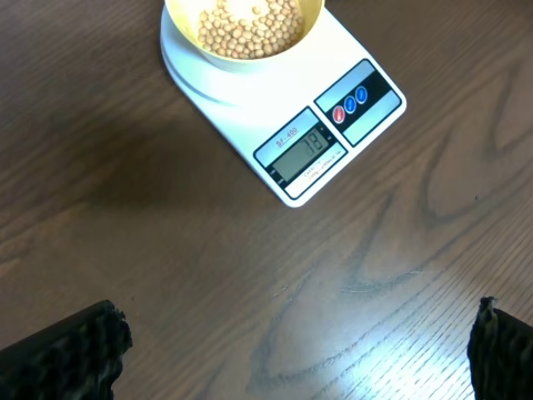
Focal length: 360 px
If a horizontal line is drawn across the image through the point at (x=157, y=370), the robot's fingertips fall above it.
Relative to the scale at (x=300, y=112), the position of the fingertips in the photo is lower.
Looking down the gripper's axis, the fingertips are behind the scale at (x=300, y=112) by 9.9 in.
